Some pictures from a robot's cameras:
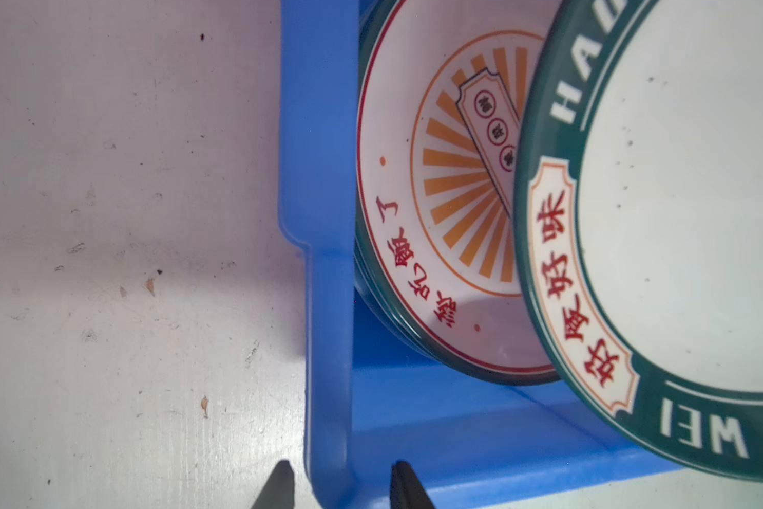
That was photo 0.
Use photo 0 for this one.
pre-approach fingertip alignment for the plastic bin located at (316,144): Left by 5 mm and up by 78 mm
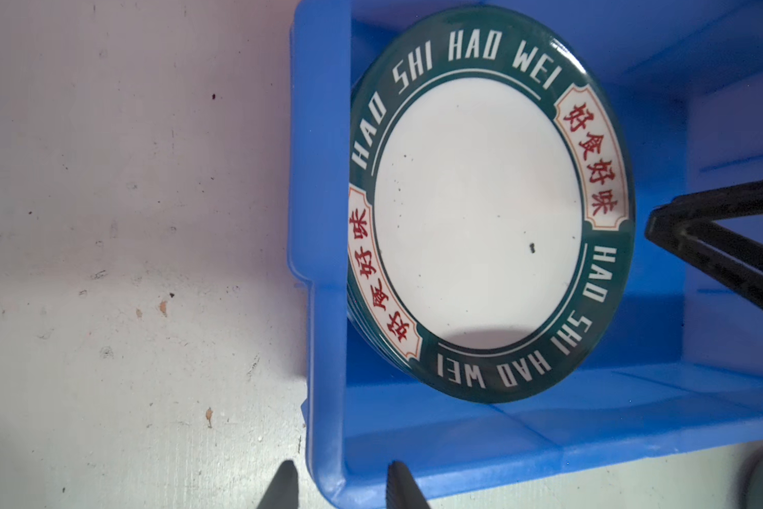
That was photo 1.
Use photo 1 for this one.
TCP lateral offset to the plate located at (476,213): Right by 85 mm
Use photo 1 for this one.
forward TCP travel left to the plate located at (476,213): 144 mm
